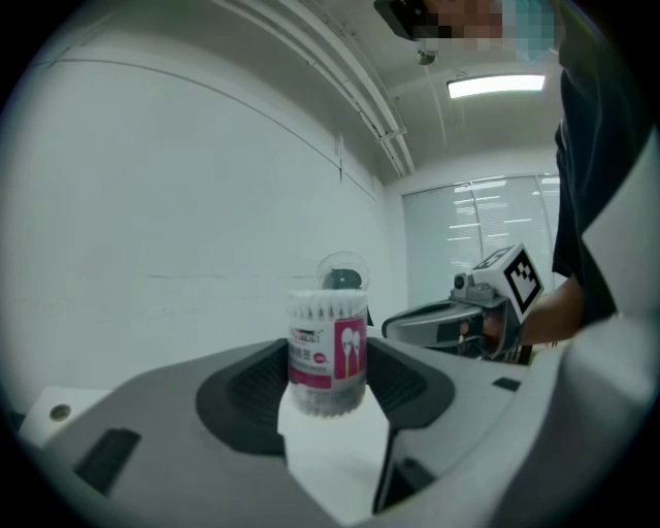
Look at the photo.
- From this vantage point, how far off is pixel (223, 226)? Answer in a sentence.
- The depth is 0.614 meters.
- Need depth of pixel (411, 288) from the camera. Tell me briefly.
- 2.159 meters from the camera.
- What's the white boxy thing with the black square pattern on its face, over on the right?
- It's a fiducial marker cube mounted on the grey handheld device.
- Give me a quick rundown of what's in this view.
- It's a fisheye view of a white-walled room, with a clear cylindrical tub of cotton swabs between dark gripper pads in the foreground. On the right, a person in a dark top has a hand at a grey device with a black-and-white marker cube on it. Behind them are glass panels, with pipes and a lit fixture up at the ceiling.
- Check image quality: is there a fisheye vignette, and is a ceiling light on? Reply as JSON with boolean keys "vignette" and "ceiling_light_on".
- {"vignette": true, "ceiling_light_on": true}
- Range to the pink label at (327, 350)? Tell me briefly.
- Roughly 0.077 meters.
